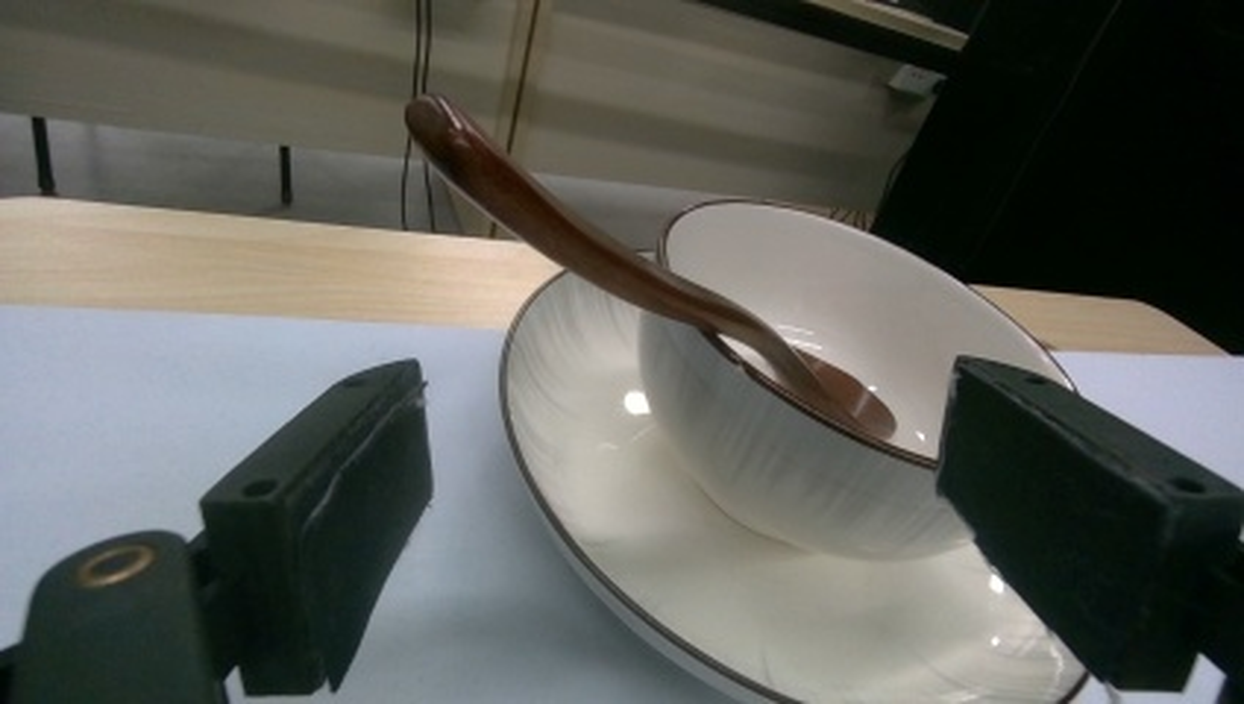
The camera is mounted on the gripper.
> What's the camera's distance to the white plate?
Approx. 16.1 centimetres
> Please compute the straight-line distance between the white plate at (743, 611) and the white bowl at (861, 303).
Approx. 10.7 centimetres
